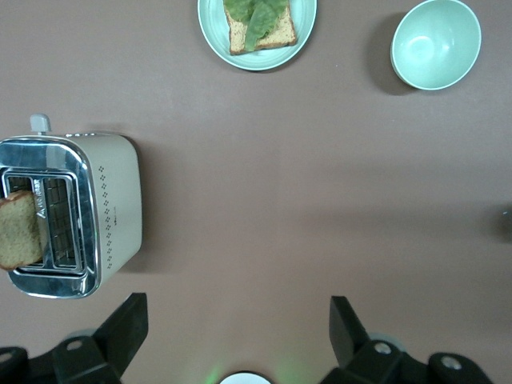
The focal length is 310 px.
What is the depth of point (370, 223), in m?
0.610
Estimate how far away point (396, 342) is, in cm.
66.4
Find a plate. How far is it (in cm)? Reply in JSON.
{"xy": [209, 24], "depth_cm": 52.8}
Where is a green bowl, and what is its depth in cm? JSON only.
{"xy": [436, 43], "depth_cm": 52.0}
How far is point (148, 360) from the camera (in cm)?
71.0
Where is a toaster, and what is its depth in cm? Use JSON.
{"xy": [82, 178], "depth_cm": 43.6}
